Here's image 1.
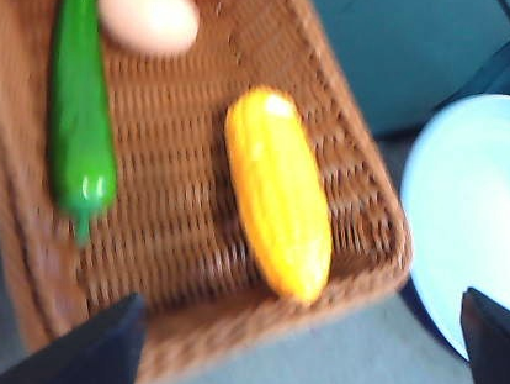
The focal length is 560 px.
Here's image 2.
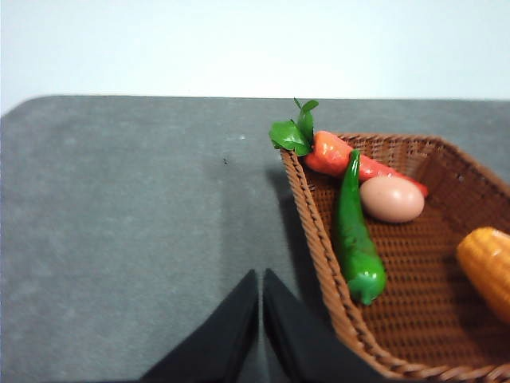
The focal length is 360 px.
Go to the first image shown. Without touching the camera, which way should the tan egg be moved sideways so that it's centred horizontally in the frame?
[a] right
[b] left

a

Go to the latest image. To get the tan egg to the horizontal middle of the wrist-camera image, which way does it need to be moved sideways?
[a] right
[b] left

b

